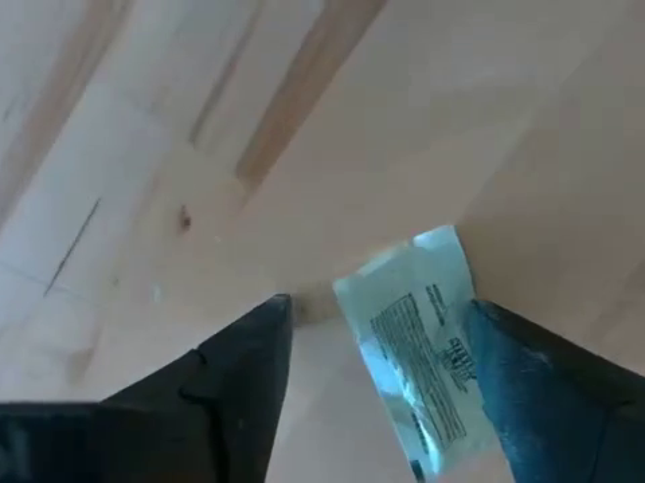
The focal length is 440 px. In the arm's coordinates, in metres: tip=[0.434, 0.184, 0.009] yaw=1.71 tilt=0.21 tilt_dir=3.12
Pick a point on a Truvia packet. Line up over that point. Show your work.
Truvia packet: at (407, 294)
Going straight down, the gripper lands at: (385, 315)
Gap right in the picture ~ 0.005 m
Gap up in the picture ~ 0.005 m
Picture right, in the arm's axes = (cos(yaw), sin(yaw)) = (cos(1.71), sin(1.71)) = (-0.139, 0.990)
Picture up, in the arm's axes = (-sin(yaw), cos(yaw)) = (-0.990, -0.139)
Move = gap right * picture right + gap up * picture up = 0.005 * (-0.139, 0.990) + 0.005 * (-0.990, -0.139) = (-0.006, 0.004) m
Target = tip + move = (0.434, 0.184) + (-0.006, 0.004) = (0.428, 0.188) m
Length of the move = sqrt((-0.006)**2 + 0.004**2) = 0.007 m
Lined up before the move (within 0.02 m)? 0.007 < 0.02, so yes
